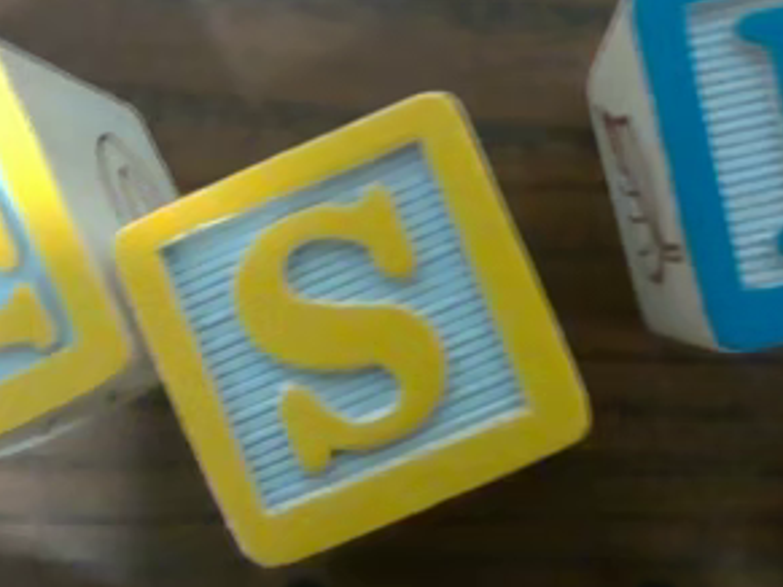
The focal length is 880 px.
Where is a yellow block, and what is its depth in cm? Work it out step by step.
Position in the image: (367, 370)
Opposite edges: (178, 409), (525, 256)
Size in the image = √((525 − 178)² + (409 − 256)²) = 379 px
Actual size ≈ 3.0 cm
Depth = focal length × actual size ÷ size in the image = 880 × 3.0 ÷ 379 = 7.0 cm
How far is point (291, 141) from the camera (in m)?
0.098
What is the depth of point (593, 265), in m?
0.098
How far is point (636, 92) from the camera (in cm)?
7.1
